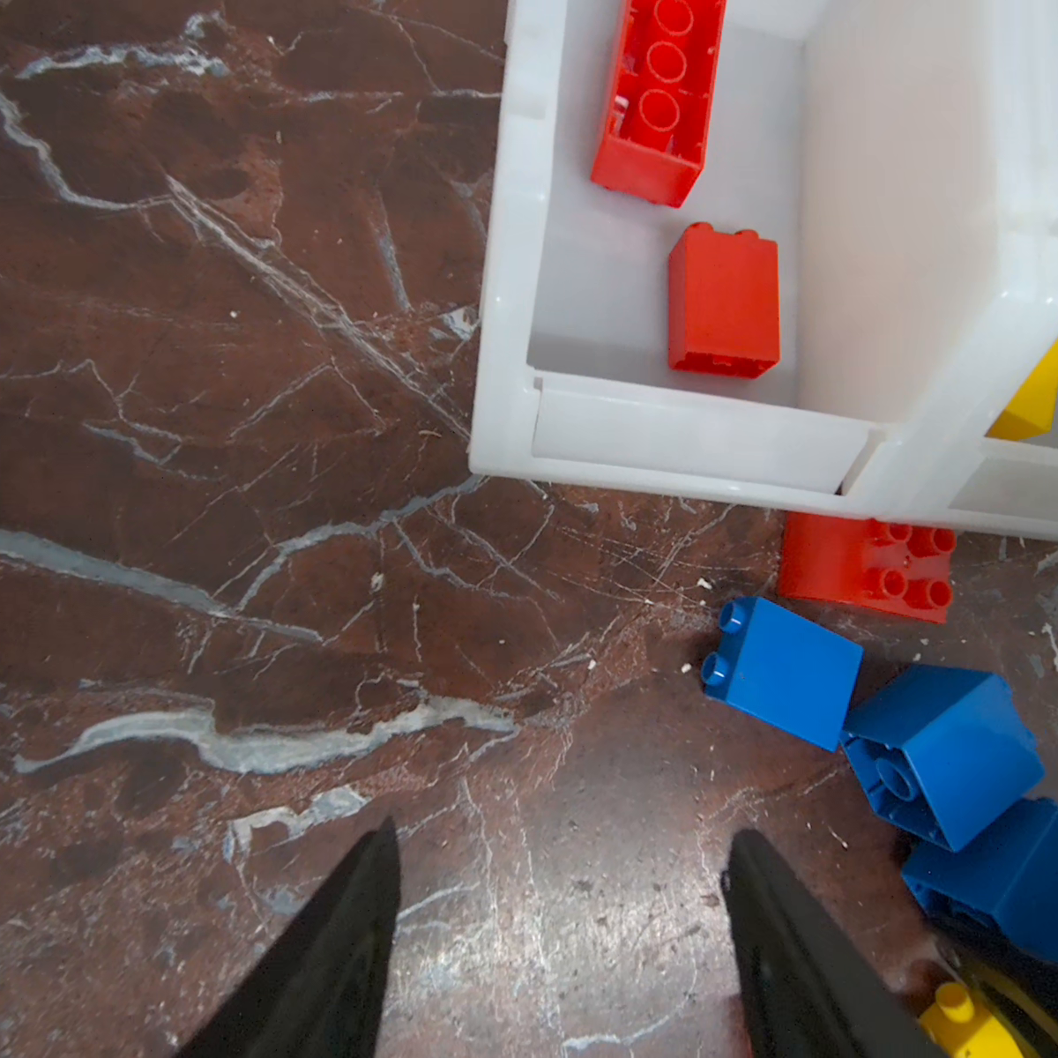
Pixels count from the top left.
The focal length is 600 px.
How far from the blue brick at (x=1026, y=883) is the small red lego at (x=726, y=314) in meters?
0.177
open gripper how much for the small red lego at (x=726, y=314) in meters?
0.035
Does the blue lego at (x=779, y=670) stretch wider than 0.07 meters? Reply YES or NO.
NO
